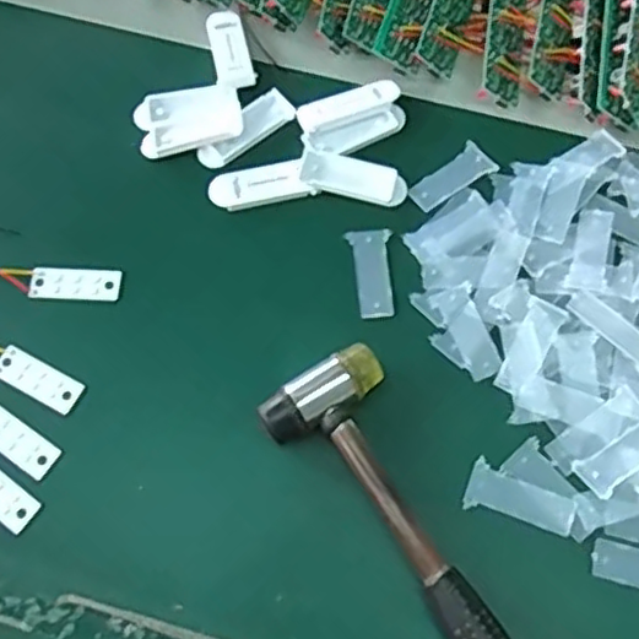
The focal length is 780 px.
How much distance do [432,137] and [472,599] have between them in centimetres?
23.8

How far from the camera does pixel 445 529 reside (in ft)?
1.184

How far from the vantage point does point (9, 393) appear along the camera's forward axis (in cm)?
38.8

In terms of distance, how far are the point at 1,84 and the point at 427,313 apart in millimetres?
284

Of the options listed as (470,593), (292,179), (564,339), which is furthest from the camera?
(292,179)

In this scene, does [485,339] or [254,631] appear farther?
[485,339]

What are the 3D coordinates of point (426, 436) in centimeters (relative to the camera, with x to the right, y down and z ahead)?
(5.1, 5.5, 37.4)

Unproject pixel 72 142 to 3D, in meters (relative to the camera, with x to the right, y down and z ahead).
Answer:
(-0.140, -0.100, 0.443)

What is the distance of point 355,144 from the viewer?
16.92 inches

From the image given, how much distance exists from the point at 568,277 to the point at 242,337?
0.167 metres

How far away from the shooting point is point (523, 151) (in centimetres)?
42.3

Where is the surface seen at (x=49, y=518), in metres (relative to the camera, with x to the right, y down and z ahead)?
(-0.125, 0.092, 0.369)

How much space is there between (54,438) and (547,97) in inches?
12.45

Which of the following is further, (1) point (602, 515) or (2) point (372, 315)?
(2) point (372, 315)

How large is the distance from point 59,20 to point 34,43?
2.4cm

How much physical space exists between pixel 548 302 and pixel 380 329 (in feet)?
0.276

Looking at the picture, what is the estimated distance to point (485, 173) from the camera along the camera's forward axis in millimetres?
420

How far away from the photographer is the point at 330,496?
1.198 feet

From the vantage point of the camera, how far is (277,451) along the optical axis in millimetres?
373

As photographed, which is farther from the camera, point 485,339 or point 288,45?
point 288,45

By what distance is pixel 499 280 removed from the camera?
0.394 meters

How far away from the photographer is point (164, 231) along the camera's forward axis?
16.40 inches

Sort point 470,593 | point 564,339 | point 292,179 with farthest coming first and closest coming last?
point 292,179 → point 564,339 → point 470,593
